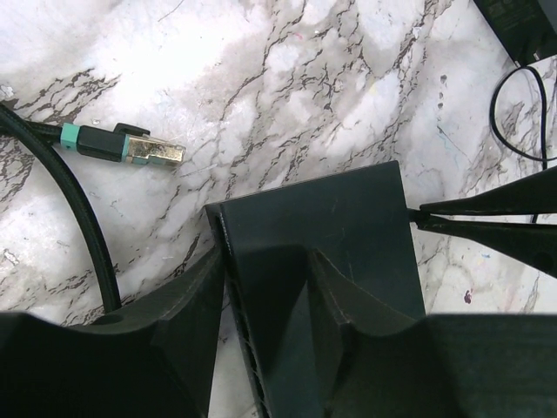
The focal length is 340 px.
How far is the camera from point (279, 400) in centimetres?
14.5

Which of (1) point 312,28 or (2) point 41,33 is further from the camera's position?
(1) point 312,28

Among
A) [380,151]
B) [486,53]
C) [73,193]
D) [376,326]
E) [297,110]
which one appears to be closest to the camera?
[376,326]

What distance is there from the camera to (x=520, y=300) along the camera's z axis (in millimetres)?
277

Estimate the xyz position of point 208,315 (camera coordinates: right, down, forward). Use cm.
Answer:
(-2.4, 3.4, 11.2)

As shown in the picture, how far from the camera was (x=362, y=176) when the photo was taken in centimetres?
16.7

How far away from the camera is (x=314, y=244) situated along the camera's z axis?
153mm

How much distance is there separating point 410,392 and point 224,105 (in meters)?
0.15

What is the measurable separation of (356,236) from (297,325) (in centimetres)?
5.0

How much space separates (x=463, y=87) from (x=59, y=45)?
0.25 meters

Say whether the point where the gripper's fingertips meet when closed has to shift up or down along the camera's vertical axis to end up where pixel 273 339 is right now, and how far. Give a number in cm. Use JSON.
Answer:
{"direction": "down", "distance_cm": 3.4}

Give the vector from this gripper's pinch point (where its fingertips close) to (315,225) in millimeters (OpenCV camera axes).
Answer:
(22, -13, 4)

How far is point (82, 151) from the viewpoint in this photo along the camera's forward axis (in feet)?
0.42

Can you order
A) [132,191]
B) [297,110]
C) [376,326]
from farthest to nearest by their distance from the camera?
[297,110] → [132,191] → [376,326]

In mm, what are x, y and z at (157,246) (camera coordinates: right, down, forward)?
(-53, 14, 146)

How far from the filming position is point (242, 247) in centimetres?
13.7

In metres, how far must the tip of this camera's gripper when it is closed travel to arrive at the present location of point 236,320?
0.04

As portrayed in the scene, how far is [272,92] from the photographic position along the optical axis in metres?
0.17

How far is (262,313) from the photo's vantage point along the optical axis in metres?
0.14

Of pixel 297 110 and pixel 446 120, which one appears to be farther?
pixel 446 120

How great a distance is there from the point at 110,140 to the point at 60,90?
0.03 metres

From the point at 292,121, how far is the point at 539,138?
246mm

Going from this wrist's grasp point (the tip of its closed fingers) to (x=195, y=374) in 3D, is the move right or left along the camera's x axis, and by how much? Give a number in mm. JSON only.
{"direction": "left", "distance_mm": 18}

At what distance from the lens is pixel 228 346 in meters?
0.16

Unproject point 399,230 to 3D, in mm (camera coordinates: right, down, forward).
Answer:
(62, 9, 178)

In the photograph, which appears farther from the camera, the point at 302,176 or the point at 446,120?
the point at 446,120

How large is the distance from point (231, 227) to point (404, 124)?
141mm
